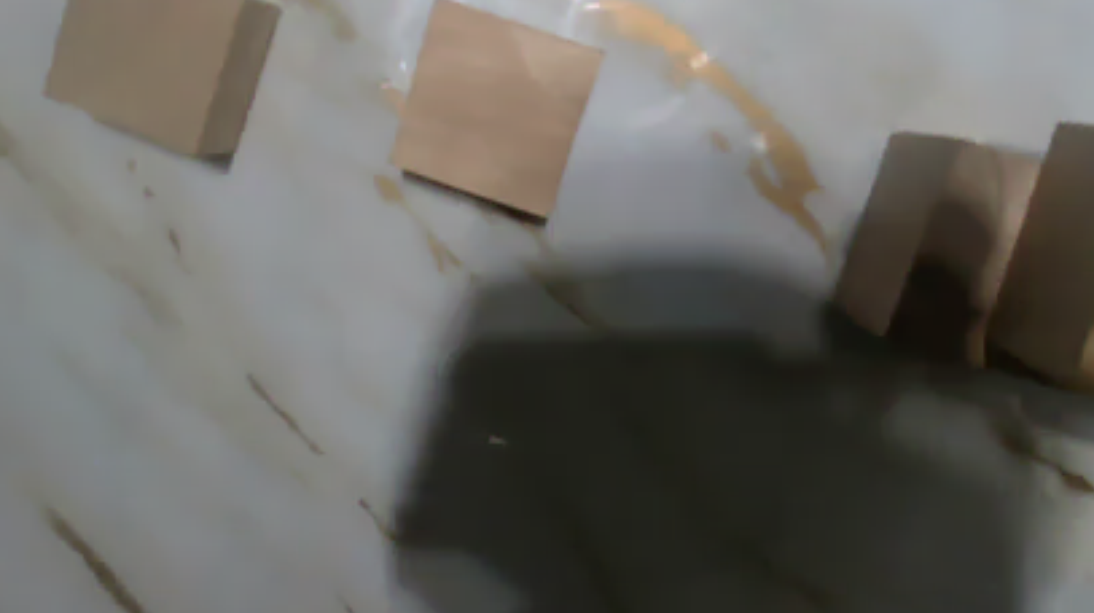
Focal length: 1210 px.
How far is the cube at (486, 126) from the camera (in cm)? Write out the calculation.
True size ≈ 4.9 cm
Edge pixels: (465, 190), (520, 24)
Size in pixels = √((520 − 465)² + (190 − 24)²) = 175 px
Depth = focal length × true size ÷ size in pixels = 1210 × 4.9 ÷ 175 = 33.9 cm
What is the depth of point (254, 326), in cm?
42.1
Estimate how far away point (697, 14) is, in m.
0.383
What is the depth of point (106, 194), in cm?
41.2
